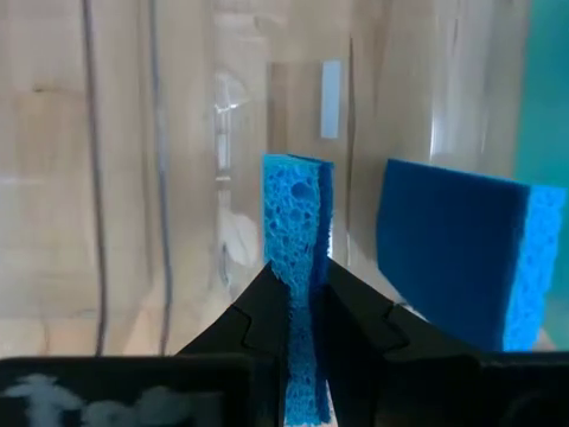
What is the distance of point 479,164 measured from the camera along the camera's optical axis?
219mm

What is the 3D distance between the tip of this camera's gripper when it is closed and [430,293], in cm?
7.5

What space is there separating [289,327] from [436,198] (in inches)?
3.86

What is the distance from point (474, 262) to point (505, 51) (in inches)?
5.46

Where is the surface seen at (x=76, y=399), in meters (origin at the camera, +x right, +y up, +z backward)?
(-0.019, -0.017, -0.035)

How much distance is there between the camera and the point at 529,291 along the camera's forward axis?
0.385ft

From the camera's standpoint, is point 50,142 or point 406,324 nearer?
point 406,324

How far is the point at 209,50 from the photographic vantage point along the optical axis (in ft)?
0.644

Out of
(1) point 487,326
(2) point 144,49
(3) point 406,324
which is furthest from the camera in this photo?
(2) point 144,49

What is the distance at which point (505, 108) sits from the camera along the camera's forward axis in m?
0.214

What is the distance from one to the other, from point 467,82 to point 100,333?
251 millimetres

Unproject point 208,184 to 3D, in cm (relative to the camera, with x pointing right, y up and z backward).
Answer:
(-4.2, 1.6, -21.0)

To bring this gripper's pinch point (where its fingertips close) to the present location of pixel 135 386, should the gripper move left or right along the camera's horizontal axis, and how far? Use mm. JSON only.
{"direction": "left", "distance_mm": 21}

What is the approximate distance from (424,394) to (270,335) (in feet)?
0.083

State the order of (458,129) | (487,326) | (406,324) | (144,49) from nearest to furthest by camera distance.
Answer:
1. (406,324)
2. (487,326)
3. (144,49)
4. (458,129)

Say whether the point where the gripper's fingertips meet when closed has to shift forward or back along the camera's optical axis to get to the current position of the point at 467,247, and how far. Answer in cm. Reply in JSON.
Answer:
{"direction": "forward", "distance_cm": 2.6}

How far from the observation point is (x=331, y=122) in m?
0.208

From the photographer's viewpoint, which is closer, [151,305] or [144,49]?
[144,49]

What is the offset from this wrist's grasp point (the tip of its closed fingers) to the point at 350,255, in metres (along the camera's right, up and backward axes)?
(0.031, -0.006, -0.114)

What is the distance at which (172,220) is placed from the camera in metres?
0.212

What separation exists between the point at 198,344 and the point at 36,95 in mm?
194

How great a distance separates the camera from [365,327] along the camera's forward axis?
0.067 m

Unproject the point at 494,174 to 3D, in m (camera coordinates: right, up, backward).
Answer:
(0.119, 0.022, -0.221)

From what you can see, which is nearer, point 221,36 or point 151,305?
point 221,36

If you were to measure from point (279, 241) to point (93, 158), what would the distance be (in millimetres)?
154

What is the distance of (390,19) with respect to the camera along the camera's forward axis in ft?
0.656

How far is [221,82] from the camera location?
0.200 m
